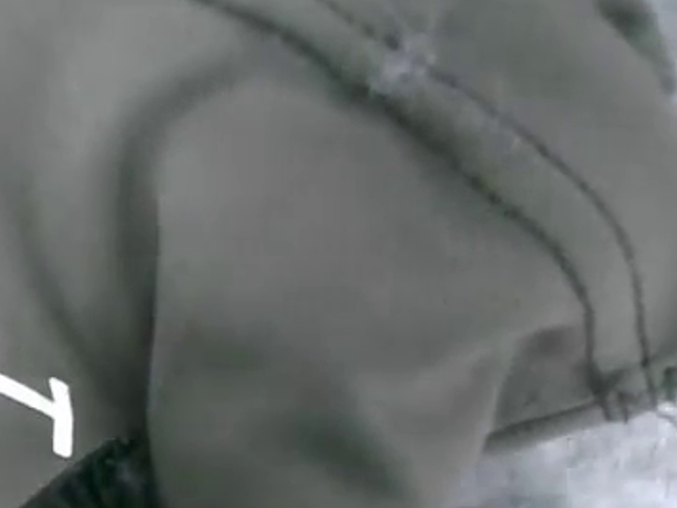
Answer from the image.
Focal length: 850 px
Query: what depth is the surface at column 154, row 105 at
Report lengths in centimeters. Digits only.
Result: 12.3
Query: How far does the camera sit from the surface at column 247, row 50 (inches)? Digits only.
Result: 4.9
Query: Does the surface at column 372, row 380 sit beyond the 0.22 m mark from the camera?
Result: Nope.
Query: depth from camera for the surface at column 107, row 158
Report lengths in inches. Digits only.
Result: 4.9
